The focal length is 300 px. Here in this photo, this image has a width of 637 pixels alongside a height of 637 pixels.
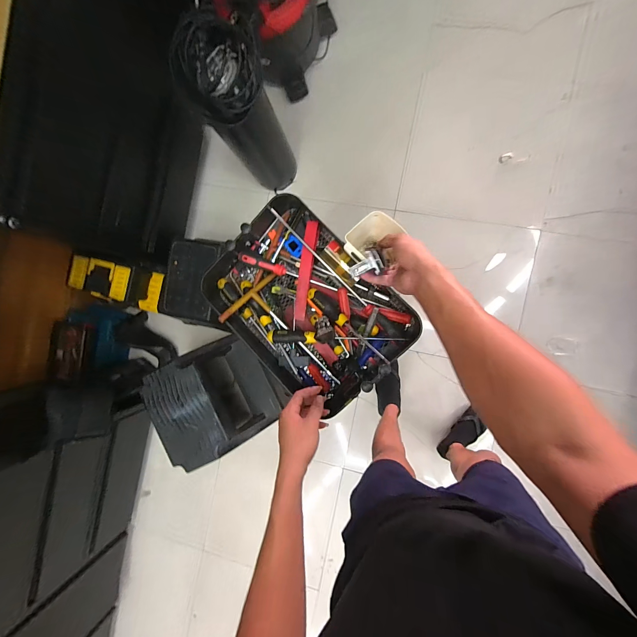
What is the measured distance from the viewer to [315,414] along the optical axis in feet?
1.639

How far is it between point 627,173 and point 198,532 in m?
2.582

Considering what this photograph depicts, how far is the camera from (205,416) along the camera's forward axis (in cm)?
106.9

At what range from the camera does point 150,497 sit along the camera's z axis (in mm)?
1612

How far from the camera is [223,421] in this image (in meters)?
1.079

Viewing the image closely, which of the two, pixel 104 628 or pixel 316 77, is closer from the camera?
pixel 316 77

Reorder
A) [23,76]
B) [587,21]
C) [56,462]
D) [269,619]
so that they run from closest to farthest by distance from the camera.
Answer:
[269,619] → [23,76] → [56,462] → [587,21]

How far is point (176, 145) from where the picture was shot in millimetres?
1230

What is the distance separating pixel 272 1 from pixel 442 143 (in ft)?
2.700

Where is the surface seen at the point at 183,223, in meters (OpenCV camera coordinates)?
(-0.627, -0.441, 1.384)

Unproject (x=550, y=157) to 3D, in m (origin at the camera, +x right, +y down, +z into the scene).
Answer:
(0.965, -0.671, 1.243)

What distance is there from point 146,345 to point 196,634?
59.48 inches

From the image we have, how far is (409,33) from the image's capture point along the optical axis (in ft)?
4.471

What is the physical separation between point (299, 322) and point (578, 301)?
1.258 m

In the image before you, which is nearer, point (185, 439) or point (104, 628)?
point (185, 439)

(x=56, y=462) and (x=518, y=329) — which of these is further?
(x=518, y=329)

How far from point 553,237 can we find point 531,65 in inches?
29.73

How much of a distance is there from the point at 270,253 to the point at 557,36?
159.8 cm

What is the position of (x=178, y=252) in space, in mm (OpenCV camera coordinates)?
(-583, -277, 1247)

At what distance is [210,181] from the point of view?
4.531 ft

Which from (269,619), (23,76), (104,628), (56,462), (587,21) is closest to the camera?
(269,619)

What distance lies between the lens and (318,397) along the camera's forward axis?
1.752 feet

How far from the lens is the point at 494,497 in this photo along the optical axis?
55.1 cm
